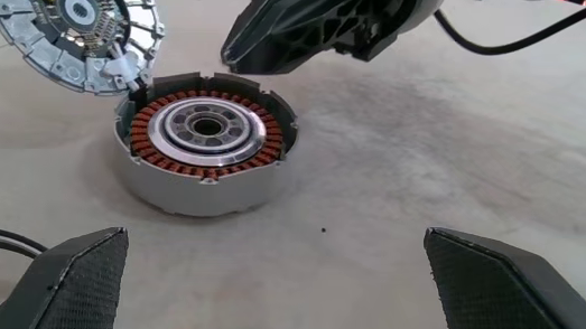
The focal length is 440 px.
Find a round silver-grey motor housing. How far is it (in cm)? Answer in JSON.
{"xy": [206, 141], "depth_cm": 21.6}
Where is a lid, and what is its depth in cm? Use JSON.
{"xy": [66, 0], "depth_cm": 21.5}
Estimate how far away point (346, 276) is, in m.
0.194
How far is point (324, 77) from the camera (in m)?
0.320
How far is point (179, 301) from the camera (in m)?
0.177
